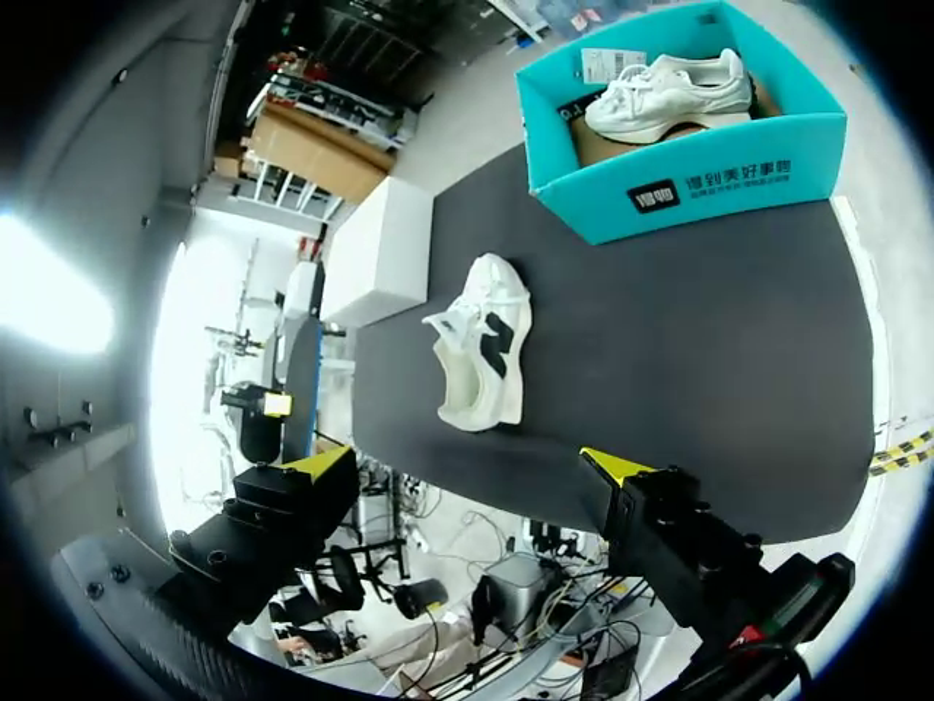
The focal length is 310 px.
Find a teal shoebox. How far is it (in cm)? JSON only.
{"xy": [618, 183], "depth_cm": 26.7}
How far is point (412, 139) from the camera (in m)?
2.860
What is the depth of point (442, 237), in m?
0.696
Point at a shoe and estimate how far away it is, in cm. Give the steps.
Pixel: (485, 327)
Edge pixels: (434, 350), (526, 336)
Size in the image = √((526 - 434)² + (350 - 336)²) = 93 px
Real size ≈ 14.4 cm
Distance from the camera = focal length × real size / size in the image = 310 × 14.4 / 93 = 48.0 cm
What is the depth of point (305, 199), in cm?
391.2
